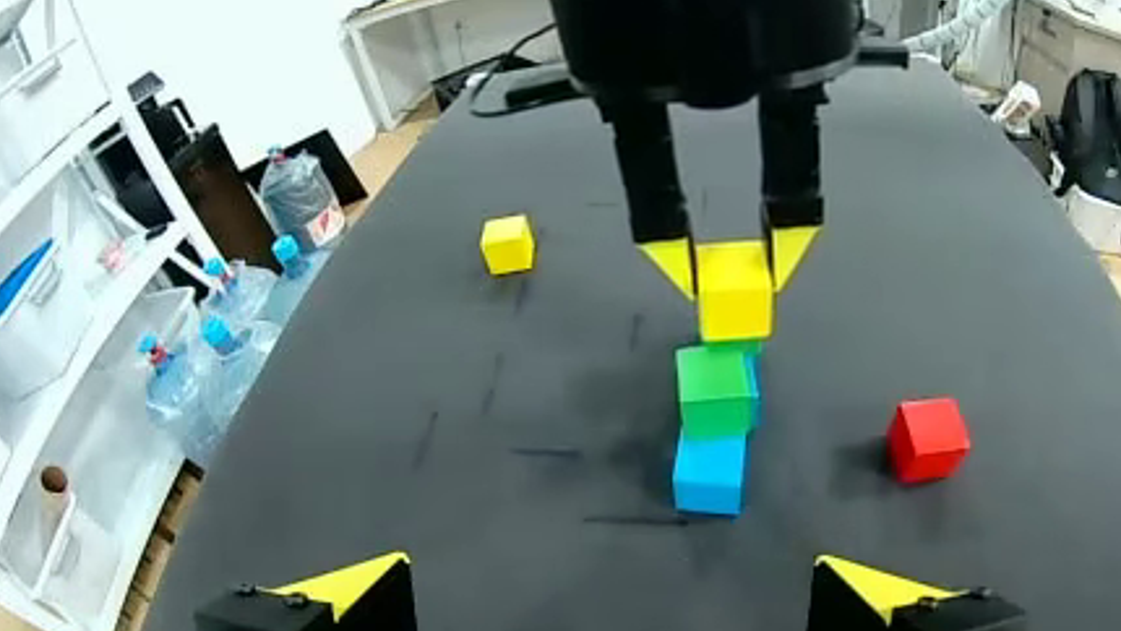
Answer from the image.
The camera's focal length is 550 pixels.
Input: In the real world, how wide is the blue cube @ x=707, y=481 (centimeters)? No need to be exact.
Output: 3
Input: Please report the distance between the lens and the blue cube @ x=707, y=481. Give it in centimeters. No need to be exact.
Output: 23
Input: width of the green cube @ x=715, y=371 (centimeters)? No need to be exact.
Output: 3
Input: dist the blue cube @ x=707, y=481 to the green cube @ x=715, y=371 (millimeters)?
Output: 47
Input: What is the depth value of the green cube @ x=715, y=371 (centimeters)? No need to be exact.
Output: 23
